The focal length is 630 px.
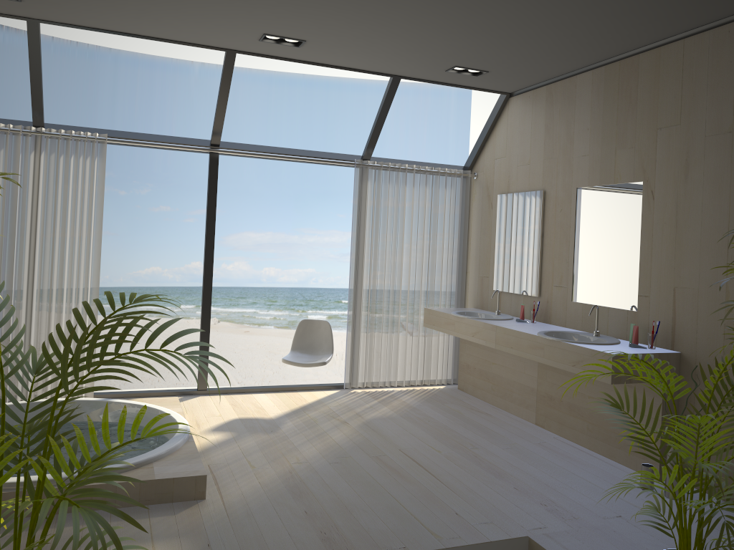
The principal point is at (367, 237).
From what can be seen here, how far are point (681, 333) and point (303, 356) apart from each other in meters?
2.84

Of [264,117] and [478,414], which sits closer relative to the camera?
[478,414]

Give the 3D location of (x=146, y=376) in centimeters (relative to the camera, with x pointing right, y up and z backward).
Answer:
(-519, -328, -1493)

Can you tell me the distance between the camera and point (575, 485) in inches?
145

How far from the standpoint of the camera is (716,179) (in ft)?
12.1

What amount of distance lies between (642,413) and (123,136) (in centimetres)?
427

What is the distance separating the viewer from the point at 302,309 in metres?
15.9

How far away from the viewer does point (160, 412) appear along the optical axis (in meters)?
4.25

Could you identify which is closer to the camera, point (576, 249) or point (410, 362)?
point (576, 249)

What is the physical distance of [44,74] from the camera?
13.8 metres

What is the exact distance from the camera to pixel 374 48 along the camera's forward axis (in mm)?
4574

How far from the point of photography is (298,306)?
52.2 feet

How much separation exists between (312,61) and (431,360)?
9.63ft

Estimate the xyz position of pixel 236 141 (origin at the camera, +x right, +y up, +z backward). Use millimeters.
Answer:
(-3212, 2347, -15578)

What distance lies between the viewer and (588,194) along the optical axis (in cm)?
470

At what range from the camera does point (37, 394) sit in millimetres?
4801

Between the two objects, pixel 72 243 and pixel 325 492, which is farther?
pixel 72 243

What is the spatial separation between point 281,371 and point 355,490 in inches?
500

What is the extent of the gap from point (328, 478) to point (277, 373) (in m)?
12.5

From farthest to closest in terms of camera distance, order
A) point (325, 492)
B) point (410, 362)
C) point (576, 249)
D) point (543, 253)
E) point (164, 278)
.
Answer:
point (164, 278), point (410, 362), point (543, 253), point (576, 249), point (325, 492)

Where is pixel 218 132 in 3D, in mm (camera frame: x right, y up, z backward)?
(-1240, 875, -5291)

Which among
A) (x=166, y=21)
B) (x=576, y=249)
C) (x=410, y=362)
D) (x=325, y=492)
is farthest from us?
(x=410, y=362)

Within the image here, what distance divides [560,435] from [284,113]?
12.6 m
